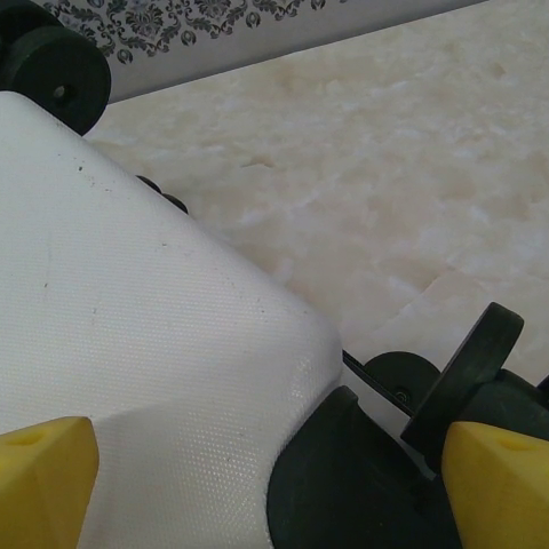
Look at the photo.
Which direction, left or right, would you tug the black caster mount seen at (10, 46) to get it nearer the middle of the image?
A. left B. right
B
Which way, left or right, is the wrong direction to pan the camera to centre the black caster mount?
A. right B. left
A
